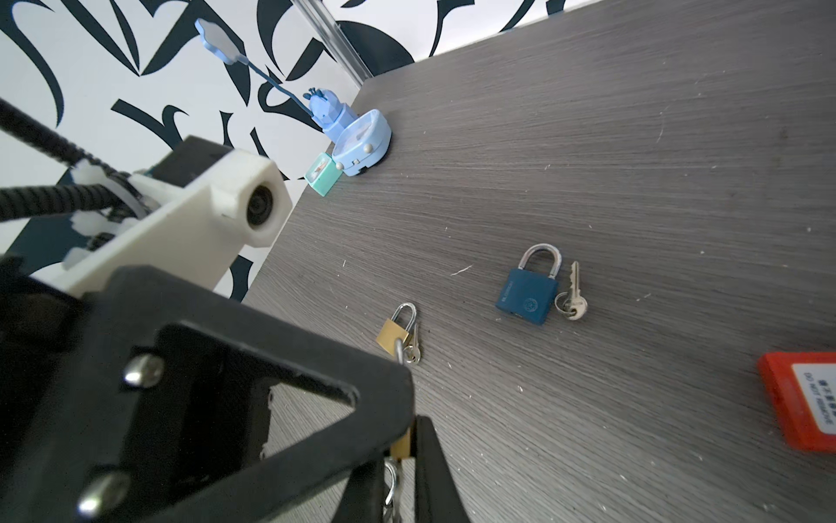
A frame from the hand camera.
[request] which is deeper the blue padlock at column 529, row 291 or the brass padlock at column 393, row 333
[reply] the brass padlock
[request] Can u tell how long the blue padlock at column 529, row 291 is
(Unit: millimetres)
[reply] Estimated 64 millimetres.
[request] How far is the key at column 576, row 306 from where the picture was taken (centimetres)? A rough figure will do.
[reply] It's roughly 21 centimetres from the lens.
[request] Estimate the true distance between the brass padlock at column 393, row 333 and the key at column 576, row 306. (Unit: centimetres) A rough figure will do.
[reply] Around 17 centimetres, point to point.
